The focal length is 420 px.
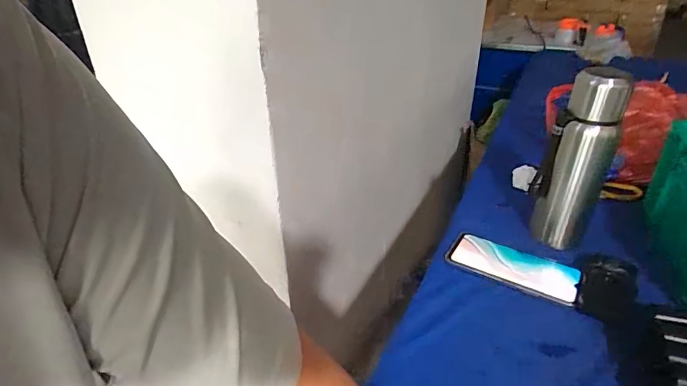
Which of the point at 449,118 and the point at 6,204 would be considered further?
the point at 449,118

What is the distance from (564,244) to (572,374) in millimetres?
221

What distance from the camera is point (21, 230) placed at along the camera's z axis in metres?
0.146

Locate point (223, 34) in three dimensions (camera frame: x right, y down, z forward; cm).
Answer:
(-15.5, -20.4, 53.2)

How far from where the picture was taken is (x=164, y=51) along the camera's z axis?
0.579 m

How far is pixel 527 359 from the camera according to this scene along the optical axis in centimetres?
45.1

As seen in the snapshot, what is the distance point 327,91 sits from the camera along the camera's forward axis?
67.4 cm

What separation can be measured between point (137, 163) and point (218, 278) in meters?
0.074

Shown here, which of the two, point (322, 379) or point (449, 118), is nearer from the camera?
point (322, 379)

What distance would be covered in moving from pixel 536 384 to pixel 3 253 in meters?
0.455

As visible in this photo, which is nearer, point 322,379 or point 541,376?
point 322,379

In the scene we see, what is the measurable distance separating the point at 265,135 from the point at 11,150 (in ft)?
1.706

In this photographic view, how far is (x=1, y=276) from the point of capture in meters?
0.148

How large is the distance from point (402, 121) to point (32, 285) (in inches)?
41.05

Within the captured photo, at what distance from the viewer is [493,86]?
177.4cm

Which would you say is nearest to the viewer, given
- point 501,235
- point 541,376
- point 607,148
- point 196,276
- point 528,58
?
point 196,276

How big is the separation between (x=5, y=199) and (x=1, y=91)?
0.120ft

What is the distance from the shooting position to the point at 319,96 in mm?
694

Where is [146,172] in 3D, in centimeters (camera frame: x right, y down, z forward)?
(-9.3, -1.0, 19.4)

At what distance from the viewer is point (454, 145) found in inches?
56.06

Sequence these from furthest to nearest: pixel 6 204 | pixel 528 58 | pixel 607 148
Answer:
pixel 528 58 → pixel 607 148 → pixel 6 204

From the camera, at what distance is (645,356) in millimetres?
416

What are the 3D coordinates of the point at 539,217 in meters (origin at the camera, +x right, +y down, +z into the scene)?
(0.277, 0.034, 0.601)
